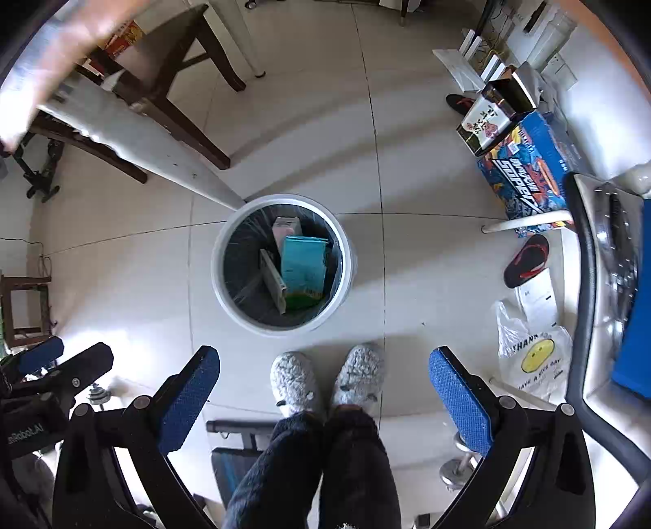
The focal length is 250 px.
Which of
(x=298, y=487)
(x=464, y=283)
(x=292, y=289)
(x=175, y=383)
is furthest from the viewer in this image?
(x=464, y=283)

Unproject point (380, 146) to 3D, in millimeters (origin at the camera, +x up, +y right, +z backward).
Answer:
(380, 170, -656)

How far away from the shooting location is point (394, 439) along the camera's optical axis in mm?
637

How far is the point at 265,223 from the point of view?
18.78 inches

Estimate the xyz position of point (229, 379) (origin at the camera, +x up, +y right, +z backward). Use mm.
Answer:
(-321, -289, -687)

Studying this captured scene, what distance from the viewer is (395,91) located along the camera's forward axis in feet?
2.138

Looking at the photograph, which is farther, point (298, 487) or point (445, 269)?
point (445, 269)

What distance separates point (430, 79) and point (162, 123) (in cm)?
87.5

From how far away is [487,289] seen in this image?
62.0 centimetres

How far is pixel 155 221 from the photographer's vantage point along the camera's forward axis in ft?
2.374

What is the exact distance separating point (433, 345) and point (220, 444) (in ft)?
2.539

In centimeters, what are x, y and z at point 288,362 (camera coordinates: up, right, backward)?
(-22.4, -8.9, -61.7)

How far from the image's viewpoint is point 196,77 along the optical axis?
28.76 inches

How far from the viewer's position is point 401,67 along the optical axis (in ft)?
2.129

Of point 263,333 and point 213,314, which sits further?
point 213,314

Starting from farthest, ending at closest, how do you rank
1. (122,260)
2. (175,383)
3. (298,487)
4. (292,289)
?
(122,260), (292,289), (298,487), (175,383)

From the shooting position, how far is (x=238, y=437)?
26.25 inches

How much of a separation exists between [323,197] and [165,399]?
2.156 feet

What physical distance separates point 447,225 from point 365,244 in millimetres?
247

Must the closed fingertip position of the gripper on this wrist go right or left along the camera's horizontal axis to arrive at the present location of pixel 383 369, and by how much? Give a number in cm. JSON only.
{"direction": "right", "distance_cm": 15.3}

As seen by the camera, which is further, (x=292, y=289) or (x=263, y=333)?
(x=292, y=289)

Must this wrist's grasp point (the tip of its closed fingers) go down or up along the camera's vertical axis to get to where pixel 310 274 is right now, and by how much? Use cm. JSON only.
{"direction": "up", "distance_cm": 3.9}

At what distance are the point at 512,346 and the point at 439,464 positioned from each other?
488 millimetres

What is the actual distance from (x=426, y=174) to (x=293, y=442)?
2.511 feet

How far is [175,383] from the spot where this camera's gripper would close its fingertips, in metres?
0.078

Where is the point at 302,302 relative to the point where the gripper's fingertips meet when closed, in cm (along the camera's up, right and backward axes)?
(-1.9, -4.5, -39.3)

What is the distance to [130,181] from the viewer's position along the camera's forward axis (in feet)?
2.445
